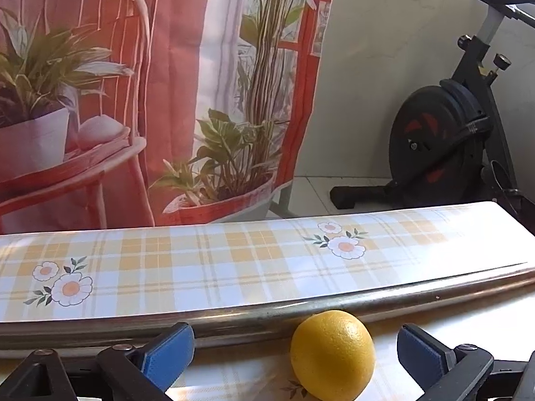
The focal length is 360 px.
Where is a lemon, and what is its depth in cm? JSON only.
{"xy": [332, 356], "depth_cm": 20.6}
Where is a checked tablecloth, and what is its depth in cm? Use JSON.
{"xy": [205, 264], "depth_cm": 31.6}
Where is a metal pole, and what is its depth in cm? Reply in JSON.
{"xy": [229, 319], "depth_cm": 23.6}
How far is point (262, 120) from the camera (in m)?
0.793
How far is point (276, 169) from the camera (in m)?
0.935
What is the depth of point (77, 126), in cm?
44.8
